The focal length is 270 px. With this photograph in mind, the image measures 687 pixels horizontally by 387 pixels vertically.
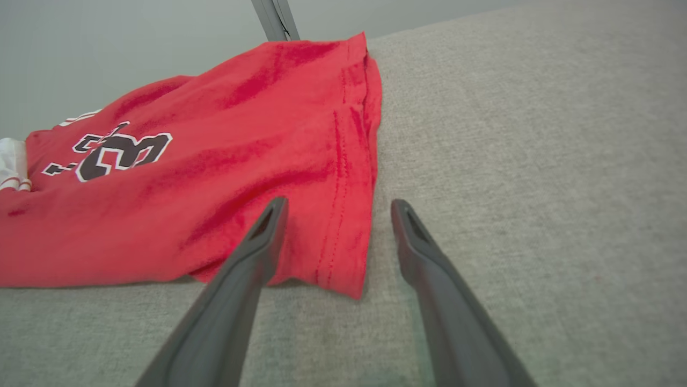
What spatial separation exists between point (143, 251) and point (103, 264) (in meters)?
0.024

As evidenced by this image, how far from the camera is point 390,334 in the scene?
0.092 meters

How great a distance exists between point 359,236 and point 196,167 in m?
0.112

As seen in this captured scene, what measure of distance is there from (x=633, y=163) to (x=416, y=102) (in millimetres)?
110

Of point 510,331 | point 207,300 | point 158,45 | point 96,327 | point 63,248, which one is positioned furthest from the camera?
point 158,45

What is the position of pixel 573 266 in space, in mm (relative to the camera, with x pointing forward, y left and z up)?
(93, -84, -28)

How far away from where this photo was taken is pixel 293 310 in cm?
10.3

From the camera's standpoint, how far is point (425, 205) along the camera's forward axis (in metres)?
0.120

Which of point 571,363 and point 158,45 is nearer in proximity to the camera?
point 571,363

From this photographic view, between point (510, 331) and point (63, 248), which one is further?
point (63, 248)

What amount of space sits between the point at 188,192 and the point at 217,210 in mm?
35

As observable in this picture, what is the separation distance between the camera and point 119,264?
130 mm

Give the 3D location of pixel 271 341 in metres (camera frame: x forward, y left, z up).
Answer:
(0.098, 0.027, -0.057)

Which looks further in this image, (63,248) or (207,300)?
(63,248)

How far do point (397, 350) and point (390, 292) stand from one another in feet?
0.063

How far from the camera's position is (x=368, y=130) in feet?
0.507

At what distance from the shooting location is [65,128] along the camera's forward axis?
27.2 cm

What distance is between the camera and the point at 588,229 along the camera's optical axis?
0.099 meters

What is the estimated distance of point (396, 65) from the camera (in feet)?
0.680

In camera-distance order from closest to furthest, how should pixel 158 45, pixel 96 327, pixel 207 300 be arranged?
1. pixel 207 300
2. pixel 96 327
3. pixel 158 45

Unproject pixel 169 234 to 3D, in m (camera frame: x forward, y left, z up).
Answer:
(0.131, 0.087, -0.022)

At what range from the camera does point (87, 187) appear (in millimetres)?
162

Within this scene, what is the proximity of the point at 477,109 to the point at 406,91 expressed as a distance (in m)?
0.049
